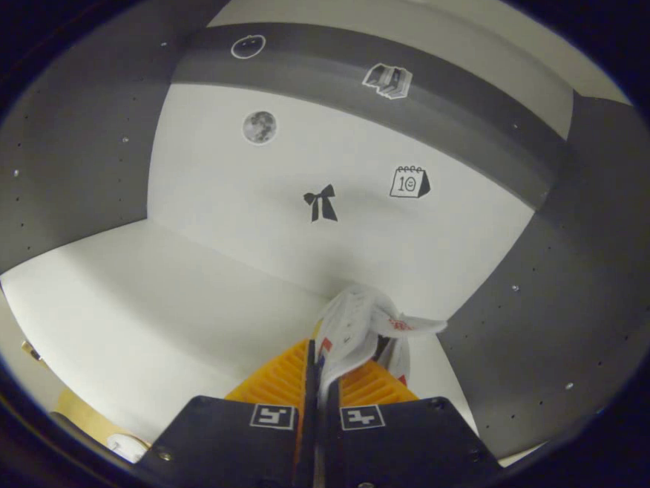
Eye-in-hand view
What depth would a depth sensor at the camera report for the surface at column 256, row 284?

28.3 cm

does the surface at column 512, row 197 sit further than 8.3 cm away from the lens
(yes/no)

Yes

Is the surface at column 398, row 125 more distant from the camera than 30 cm? (yes/no)

No

How far away does the surface at column 370, row 404 sit from the point where this was shot?

7.8 cm

Give the depth of the surface at column 319, row 272 relative to the camera.

30.3 cm

Based on this photo, what's the distance between the surface at column 370, row 404 and the surface at column 372, row 73?

28.3 cm

How far into the scene is the surface at column 372, row 73, counting from the camera?

17.2 cm

depth of the surface at column 331, row 207

25.6 cm

